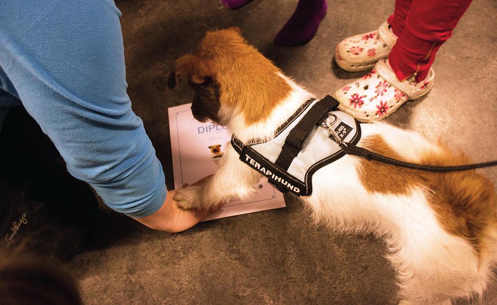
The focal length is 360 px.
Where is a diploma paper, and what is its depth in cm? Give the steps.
Location: (206, 162)
Opposite edges: (168, 110), (263, 210)
Size in the image = sqrt((263 - 168)^2 + (210 - 110)^2) = 138 px
Physical size ≈ 30.4 cm
Distance = focal length * physical size / size in the image = 360 * 30.4 / 138 = 79.3 cm
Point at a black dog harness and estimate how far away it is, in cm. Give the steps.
Location: (301, 146)
Opposite edges: (257, 171), (351, 116)
Size in the image = sqrt((351 - 257)^2 + (171 - 116)^2) = 109 px
Physical size ≈ 15.8 cm
Distance = focal length * physical size / size in the image = 360 * 15.8 / 109 = 52.2 cm
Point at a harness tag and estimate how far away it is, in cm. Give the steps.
Location: (272, 172)
Opposite edges: (241, 151), (302, 193)
Size in the image = sqrt((302 - 241)^2 + (193 - 151)^2) = 74 px
Physical size ≈ 11.1 cm
Distance = focal length * physical size / size in the image = 360 * 11.1 / 74 = 54.0 cm
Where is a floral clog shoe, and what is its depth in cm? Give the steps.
Location: (380, 93)
Opposite edges: (340, 103), (433, 80)
Size in the image = sqrt((433 - 340)^2 + (103 - 80)^2) = 96 px
Physical size ≈ 20.8 cm
Distance = focal length * physical size / size in the image = 360 * 20.8 / 96 = 78.0 cm
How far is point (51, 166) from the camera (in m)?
0.598
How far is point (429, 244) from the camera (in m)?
0.485
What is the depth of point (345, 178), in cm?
51.2
